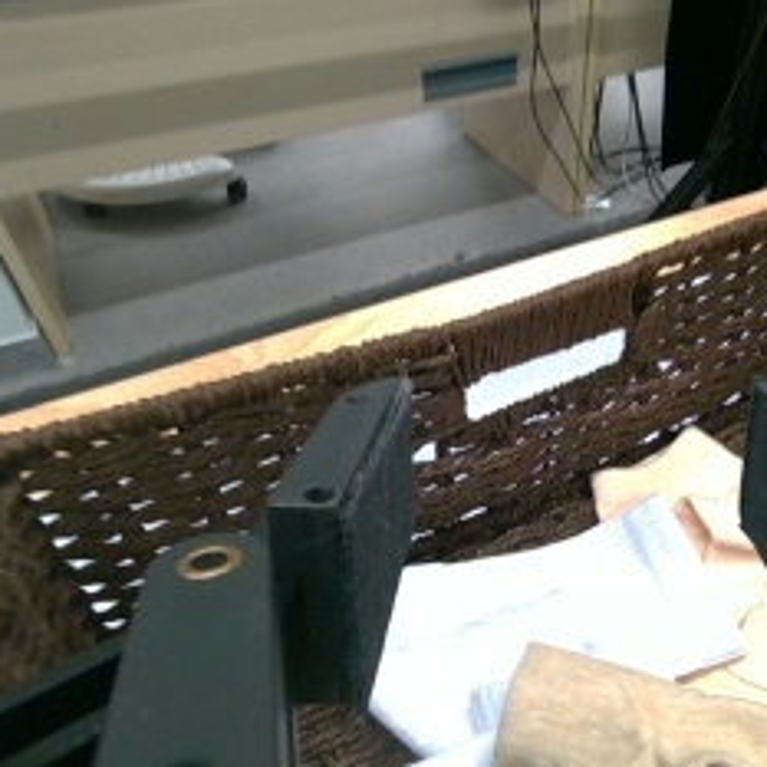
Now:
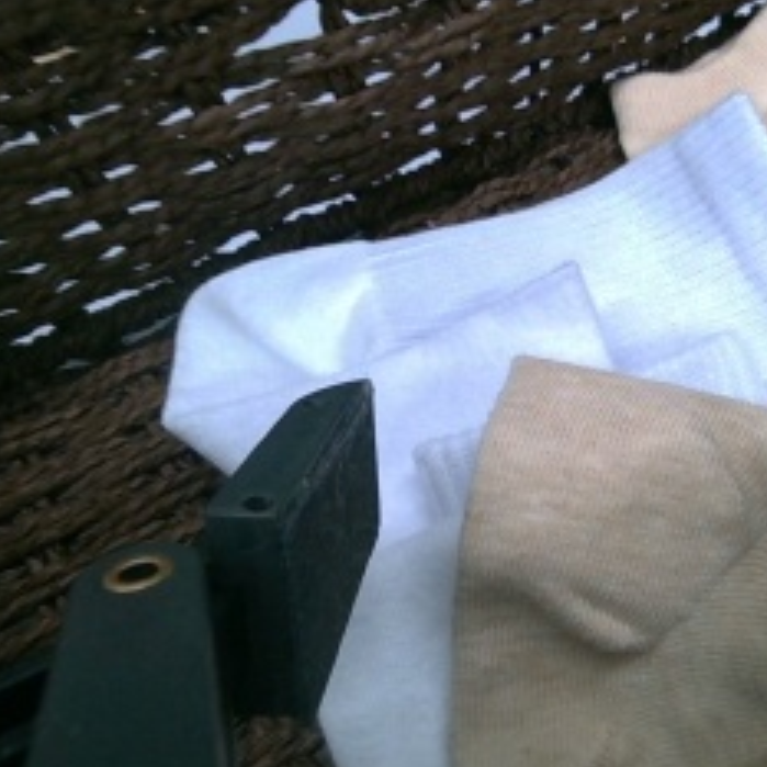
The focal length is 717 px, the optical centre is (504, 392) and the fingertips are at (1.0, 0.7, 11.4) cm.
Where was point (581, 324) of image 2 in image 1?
[564, 626]
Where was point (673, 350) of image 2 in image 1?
[618, 643]
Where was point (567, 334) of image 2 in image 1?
[557, 631]
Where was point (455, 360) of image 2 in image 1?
[494, 641]
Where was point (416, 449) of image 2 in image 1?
[472, 691]
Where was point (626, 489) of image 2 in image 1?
[579, 712]
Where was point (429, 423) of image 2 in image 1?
[480, 676]
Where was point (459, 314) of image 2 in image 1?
[497, 612]
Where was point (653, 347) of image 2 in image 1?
[606, 639]
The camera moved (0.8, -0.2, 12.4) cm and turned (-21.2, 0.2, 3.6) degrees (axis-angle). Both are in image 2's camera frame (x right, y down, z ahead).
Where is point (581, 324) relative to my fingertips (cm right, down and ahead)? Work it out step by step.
In image 1: (564, 626)
Lens distortion: small, but the shift is too small to rely on once the turn is undone
Depth by eye ~ 14.3 cm
Right of the camera = (x - centre x) * depth / focal length = (581 - 504) * 14.3 / 717 = 1.5 cm
Down from the camera = (y - centre y) * depth / focal length = (324 - 392) * 14.3 / 717 = -1.4 cm
From the fingertips = (right, down, depth) - fingertips = (1.5, -1.4, 14.3) - (1.0, 0.7, 11.4) = (0.5, -2.1, 2.9) cm
Between the fingers? no
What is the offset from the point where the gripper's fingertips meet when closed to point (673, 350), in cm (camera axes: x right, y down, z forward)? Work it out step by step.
In image 1: (618, 643)
Lens distortion: small
With the camera's turn undone = (618, 643) rotated by (21.2, -0.2, -3.6) degrees = (616, 361)
Parallax in x = 616 - 673 = -57 px
Pixels from centre = 616 - 504 = 112 px
Depth = (focal length * move right - pixels from centre * move ahead) / parallax = (717 * 0.8 - 112 * 12.4) / (-57) = (573.6 - 1388.8) / (-57) = -815.2 / (-57) = 14.3 cm
Right of the camera = (x - centre x) * depth / focal length = (673 - 504) * 14.3 / 717 = 3.4 cm
Down from the camera = (y - centre y) * depth / focal length = (350 - 392) * 14.3 / 717 = -0.8 cm
From the fingertips = (right, down, depth) - fingertips = (3.4, -0.8, 14.3) - (1.0, 0.7, 11.4) = (2.4, -1.5, 2.9) cm
Between the fingers? no
